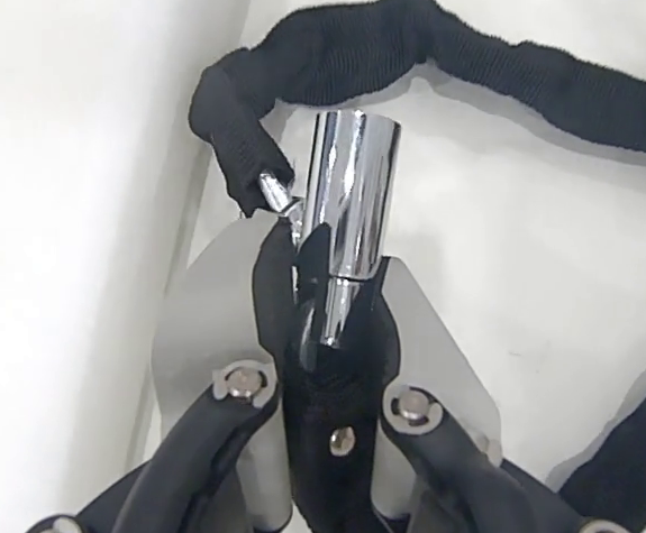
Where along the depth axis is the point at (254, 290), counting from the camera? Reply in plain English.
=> The point at (254, 290) is at a depth of 103 millimeters.
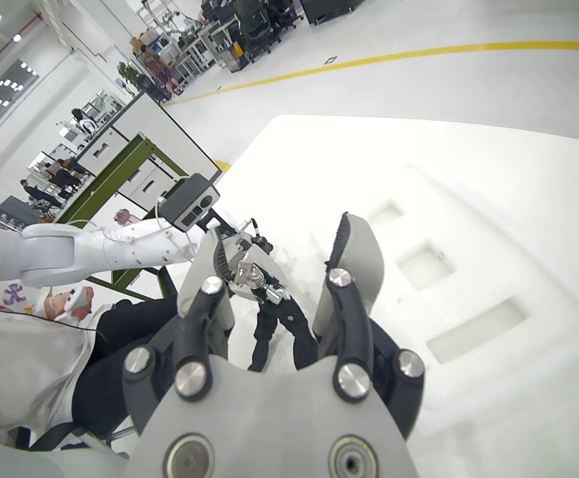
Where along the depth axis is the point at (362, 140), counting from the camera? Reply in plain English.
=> The point at (362, 140) is at a depth of 455 millimeters.
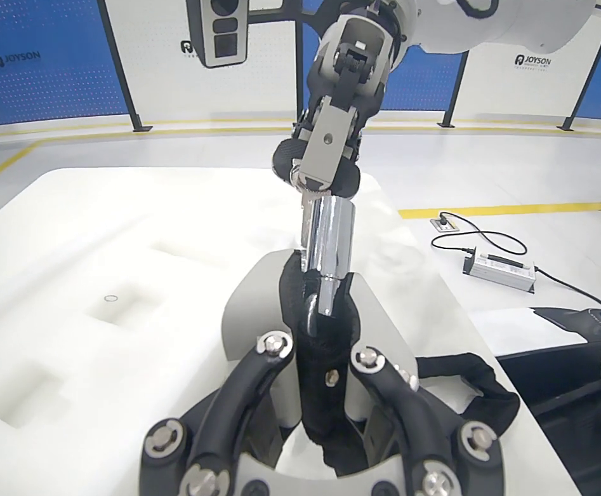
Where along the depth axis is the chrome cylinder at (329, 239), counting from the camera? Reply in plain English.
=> The chrome cylinder at (329, 239) is at a depth of 119 millimeters.
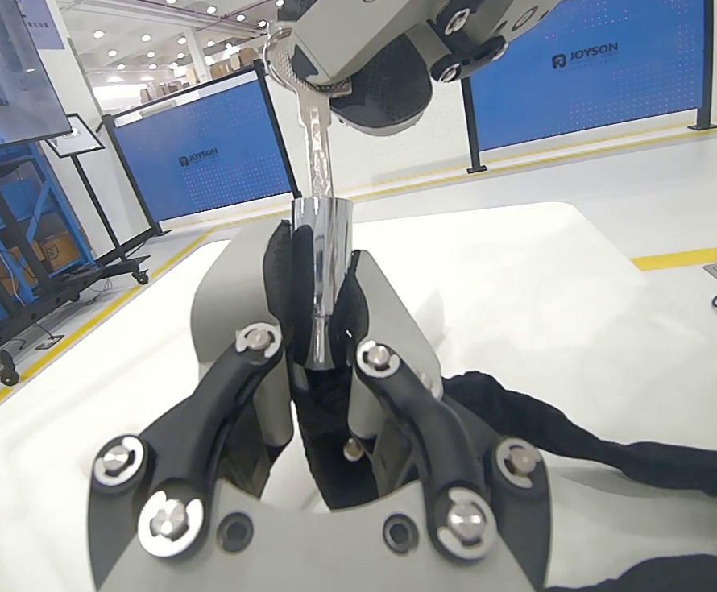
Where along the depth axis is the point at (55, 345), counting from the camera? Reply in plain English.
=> The point at (55, 345) is at a depth of 1882 millimeters.
